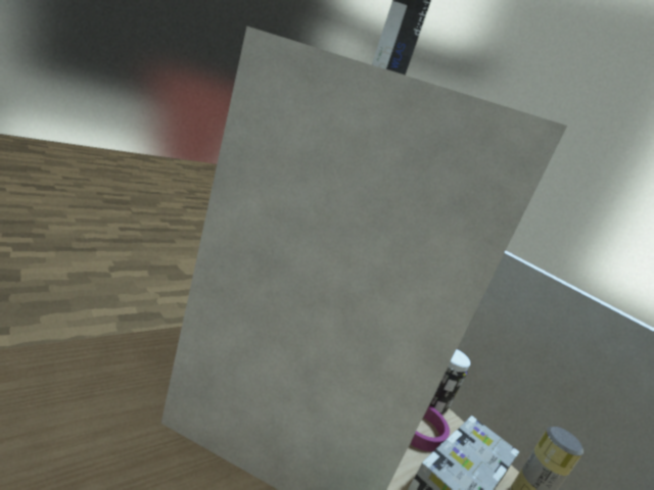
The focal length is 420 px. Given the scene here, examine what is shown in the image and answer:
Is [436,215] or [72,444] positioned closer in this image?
[436,215]

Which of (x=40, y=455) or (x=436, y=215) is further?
(x=40, y=455)

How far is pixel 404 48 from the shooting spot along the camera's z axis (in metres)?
0.437

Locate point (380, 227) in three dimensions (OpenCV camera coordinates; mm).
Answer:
(55, -18, 423)

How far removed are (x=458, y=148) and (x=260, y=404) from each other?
1.266ft

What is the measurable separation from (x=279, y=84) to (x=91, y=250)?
2369mm

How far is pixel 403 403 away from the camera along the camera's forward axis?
1.521ft

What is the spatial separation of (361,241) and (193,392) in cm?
32.1

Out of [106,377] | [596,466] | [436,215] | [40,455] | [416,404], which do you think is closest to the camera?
[436,215]

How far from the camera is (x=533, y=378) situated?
40.70 inches

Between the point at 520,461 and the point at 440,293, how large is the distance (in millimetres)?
896

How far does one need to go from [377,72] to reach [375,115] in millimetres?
38

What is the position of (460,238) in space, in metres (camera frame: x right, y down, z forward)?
(0.128, -0.006, 0.401)

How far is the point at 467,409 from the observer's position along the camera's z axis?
3.839ft

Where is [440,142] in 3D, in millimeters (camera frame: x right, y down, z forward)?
(106, -95, 385)

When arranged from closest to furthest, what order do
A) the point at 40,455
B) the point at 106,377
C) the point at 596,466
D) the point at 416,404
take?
the point at 416,404
the point at 40,455
the point at 106,377
the point at 596,466

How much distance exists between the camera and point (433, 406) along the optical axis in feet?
2.589

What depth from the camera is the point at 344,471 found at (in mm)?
512

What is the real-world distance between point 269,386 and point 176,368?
13.7cm

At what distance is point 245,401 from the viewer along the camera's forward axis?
535 mm

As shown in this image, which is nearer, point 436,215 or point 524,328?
point 436,215

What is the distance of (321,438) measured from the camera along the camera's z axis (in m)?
0.511

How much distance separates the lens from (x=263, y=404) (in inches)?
20.74
